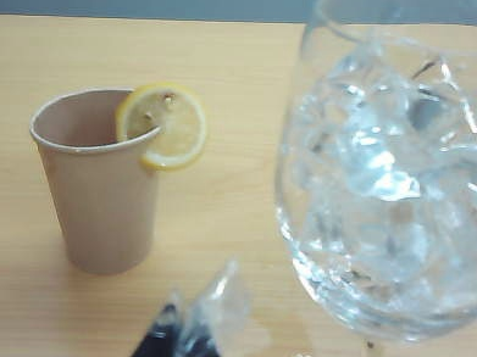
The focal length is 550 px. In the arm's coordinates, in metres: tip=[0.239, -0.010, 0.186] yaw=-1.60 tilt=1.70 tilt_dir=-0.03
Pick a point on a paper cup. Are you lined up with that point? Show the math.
Paper cup: at (100, 184)
Spot straight below the gripper: below the image
Gap right in the image ~ -0.063 m
Gap up in the image ~ 0.181 m
Image right, in the arm's axes = (cos(yaw), sin(yaw)) = (cos(-1.60), sin(-1.60)) = (-0.029, -1.000)
Image up, in the arm's axes = (-sin(yaw), cos(yaw)) = (1.000, -0.029)
Move = gap right * image right + gap up * image up = -0.063 * (-0.029, -1.000) + 0.181 * (1.000, -0.029) = (0.183, 0.058) m
Target = tip + move = (0.239, -0.010) + (0.183, 0.058) = (0.422, 0.048) m
Distance to move = sqrt(0.183**2 + 0.058**2) = 0.192 m
Lined up (within 0.02 m)? 0.192 >= 0.02, so no
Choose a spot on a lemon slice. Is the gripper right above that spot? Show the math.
Lemon slice: at (166, 124)
Spot straight below the gripper: below the image
Gap right in the image ~ -0.030 m
Gap up in the image ~ 0.202 m
Image right, in the arm's axes = (cos(yaw), sin(yaw)) = (cos(-1.60), sin(-1.60)) = (-0.029, -1.000)
Image up, in the arm's axes = (-sin(yaw), cos(yaw)) = (1.000, -0.029)
Move = gap right * image right + gap up * image up = -0.030 * (-0.029, -1.000) + 0.202 * (1.000, -0.029) = (0.203, 0.024) m
Target = tip + move = (0.239, -0.010) + (0.203, 0.024) = (0.442, 0.014) m
Distance to move = sqrt(0.203**2 + 0.024**2) = 0.204 m
Lined up (within 0.02 m)? 0.204 >= 0.02, so no
